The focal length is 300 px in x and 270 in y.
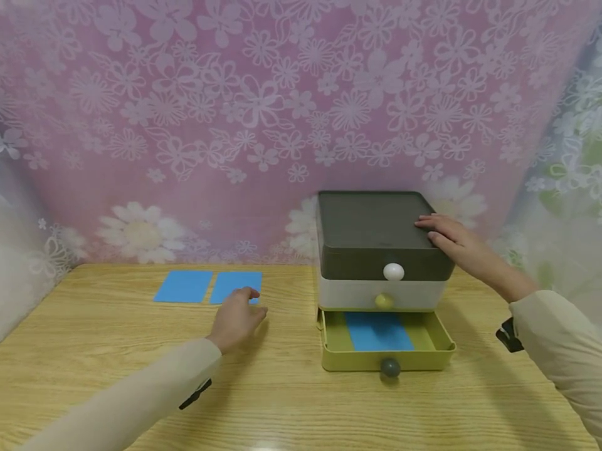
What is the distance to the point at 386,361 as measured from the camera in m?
0.454

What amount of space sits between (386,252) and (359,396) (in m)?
0.238

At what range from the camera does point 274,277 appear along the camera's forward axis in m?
0.668

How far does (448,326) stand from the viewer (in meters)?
0.563

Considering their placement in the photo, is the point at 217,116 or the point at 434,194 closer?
the point at 217,116

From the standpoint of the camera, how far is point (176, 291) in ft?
2.020

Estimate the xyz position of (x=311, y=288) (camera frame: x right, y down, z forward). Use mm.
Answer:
(21, 149, 637)

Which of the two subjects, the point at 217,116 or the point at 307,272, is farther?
the point at 307,272

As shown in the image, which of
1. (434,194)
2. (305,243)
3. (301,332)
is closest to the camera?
(301,332)

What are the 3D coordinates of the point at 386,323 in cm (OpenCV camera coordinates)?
(15.5, 19.7, 54.9)

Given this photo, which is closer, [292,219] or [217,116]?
[217,116]

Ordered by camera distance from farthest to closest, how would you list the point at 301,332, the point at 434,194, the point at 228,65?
the point at 434,194, the point at 301,332, the point at 228,65

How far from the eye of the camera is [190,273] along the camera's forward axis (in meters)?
0.672

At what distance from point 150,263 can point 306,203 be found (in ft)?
1.329

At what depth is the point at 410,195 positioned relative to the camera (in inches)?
23.60

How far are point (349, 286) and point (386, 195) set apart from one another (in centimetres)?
23.2

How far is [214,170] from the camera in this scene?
545 mm

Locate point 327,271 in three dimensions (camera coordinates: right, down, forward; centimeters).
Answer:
(4.0, 7.7, 46.0)

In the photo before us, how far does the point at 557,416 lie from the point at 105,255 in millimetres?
866

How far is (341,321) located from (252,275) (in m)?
0.232

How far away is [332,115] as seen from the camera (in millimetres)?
490

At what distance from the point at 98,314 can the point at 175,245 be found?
0.655 feet

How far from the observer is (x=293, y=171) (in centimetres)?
55.4
